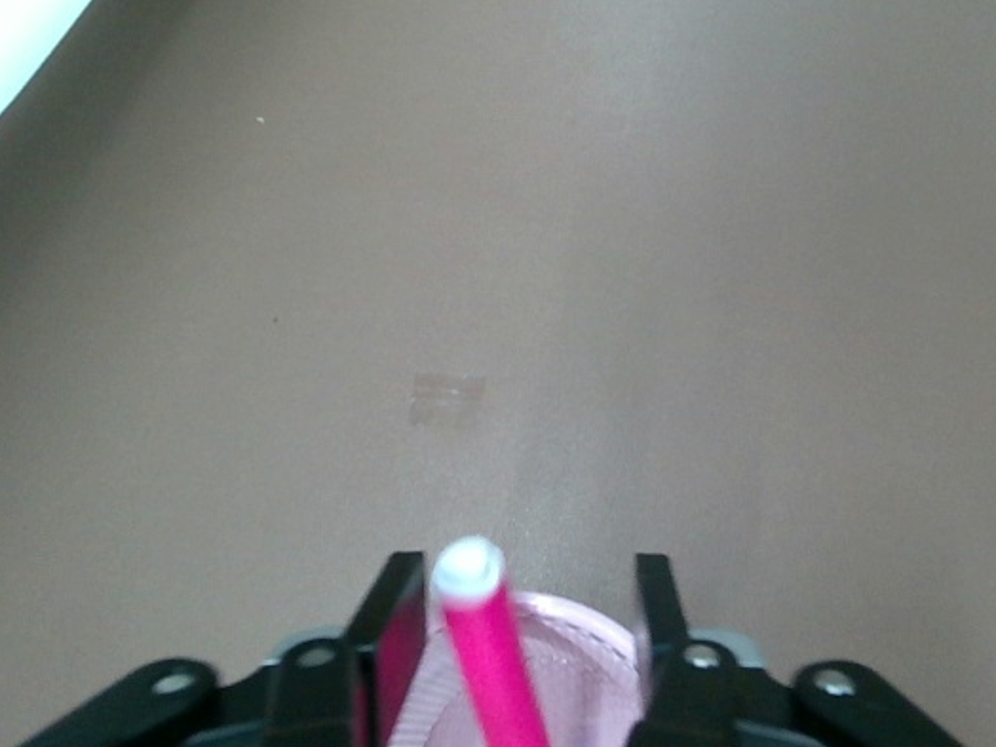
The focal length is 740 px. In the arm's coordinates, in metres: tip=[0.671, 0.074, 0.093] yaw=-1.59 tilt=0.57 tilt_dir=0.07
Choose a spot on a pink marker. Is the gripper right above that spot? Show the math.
Pink marker: pixel (493, 658)
Spot straight below the gripper: (532, 597)
Offset right in the picture ~ -0.008 m
Offset up in the picture ~ -0.013 m
Picture right, in the arm's axes = (cos(yaw), sin(yaw)) = (cos(-1.59), sin(-1.59)) = (-0.019, -1.000)
Picture up, in the arm's axes = (-sin(yaw), cos(yaw)) = (1.000, -0.019)
Move = offset right * picture right + offset up * picture up = -0.008 * (-0.019, -1.000) + (-0.013) * (1.000, -0.019) = (-0.013, 0.008) m
New position = tip + move = (0.671, 0.074) + (-0.013, 0.008) = (0.658, 0.082) m
Length of the move = sqrt((-0.013)**2 + 0.008**2) = 0.015 m
Lined up (within 0.02 m)? 0.015 < 0.02, so yes
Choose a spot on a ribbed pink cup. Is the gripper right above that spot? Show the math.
Ribbed pink cup: pixel (580, 677)
Spot straight below the gripper: (532, 597)
Offset right in the picture ~ 0.009 m
Offset up in the picture ~ -0.016 m
Picture right, in the arm's axes = (cos(yaw), sin(yaw)) = (cos(-1.59), sin(-1.59)) = (-0.019, -1.000)
Picture up, in the arm's axes = (-sin(yaw), cos(yaw)) = (1.000, -0.019)
Move = offset right * picture right + offset up * picture up = 0.009 * (-0.019, -1.000) + (-0.016) * (1.000, -0.019) = (-0.016, -0.009) m
New position = tip + move = (0.671, 0.074) + (-0.016, -0.009) = (0.655, 0.065) m
Length of the move = sqrt((-0.016)**2 + (-0.009)**2) = 0.018 m
Lined up (within 0.02 m)? 0.018 < 0.02, so yes
